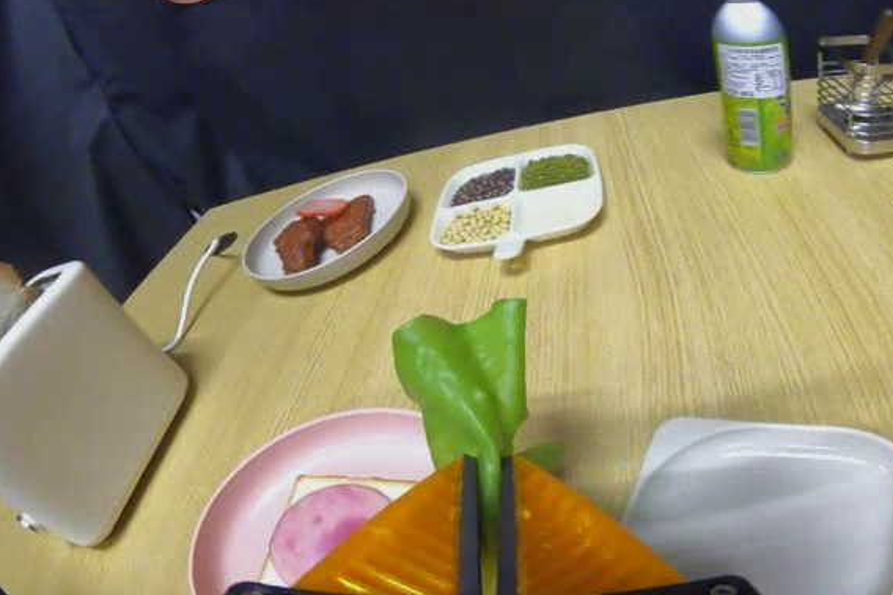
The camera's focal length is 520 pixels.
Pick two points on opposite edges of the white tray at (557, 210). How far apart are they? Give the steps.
Actual span ≈ 15.9 cm
Edge pixels: (431, 227), (602, 181)
Span in pixels = sqrt((602 - 431)^2 + (227 - 181)^2) = 177 px
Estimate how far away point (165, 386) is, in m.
0.350
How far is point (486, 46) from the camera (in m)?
0.664
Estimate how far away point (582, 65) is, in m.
0.652
